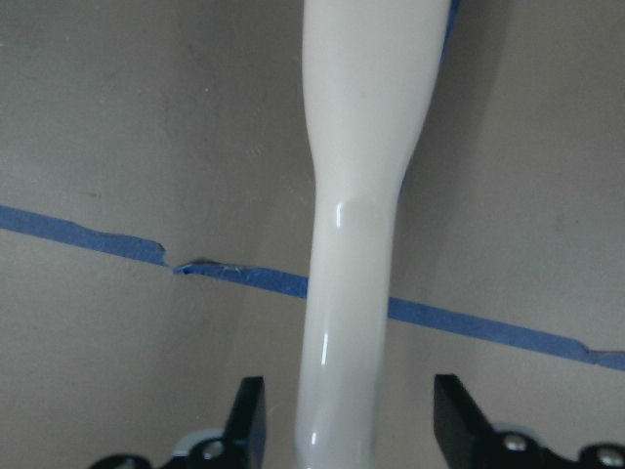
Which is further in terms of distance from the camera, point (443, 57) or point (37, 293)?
point (37, 293)

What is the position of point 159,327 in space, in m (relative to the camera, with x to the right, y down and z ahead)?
(-0.068, 0.040, 0.199)

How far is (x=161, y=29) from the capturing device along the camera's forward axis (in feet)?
0.537

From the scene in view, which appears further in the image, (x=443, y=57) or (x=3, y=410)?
(x=3, y=410)

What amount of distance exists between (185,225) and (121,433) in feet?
0.362

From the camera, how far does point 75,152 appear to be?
177mm

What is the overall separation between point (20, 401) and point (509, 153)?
0.242 m

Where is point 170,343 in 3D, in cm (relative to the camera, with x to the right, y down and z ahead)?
(-6.4, 4.8, 20.1)

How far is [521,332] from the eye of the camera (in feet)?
0.655

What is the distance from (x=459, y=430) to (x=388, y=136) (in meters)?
0.085

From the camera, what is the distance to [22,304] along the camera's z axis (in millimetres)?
196

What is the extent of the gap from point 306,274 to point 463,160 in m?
0.078

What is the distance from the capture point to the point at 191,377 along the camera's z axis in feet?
0.678

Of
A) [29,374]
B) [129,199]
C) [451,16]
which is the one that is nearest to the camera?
[451,16]

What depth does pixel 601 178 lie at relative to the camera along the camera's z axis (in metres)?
0.179

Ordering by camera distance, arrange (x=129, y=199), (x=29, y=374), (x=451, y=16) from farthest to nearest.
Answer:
(x=29, y=374)
(x=129, y=199)
(x=451, y=16)

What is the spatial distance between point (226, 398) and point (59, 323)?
8.1 centimetres

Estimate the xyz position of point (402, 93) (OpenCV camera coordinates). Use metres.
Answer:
(0.024, -0.039, 0.124)

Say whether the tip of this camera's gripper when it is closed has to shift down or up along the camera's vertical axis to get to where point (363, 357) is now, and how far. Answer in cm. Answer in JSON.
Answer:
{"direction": "up", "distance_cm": 2.0}

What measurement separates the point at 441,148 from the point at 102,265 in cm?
14.7

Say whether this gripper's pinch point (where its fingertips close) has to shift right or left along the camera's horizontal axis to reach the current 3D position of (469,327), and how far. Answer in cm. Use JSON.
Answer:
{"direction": "right", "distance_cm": 5.6}

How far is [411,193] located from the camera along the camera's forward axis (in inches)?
7.14

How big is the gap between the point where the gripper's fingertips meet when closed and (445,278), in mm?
67

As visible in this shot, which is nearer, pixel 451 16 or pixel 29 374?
pixel 451 16

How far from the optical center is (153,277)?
192mm

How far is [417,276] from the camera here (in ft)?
0.629

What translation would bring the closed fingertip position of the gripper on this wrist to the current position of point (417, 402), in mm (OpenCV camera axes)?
(36, 19, 50)
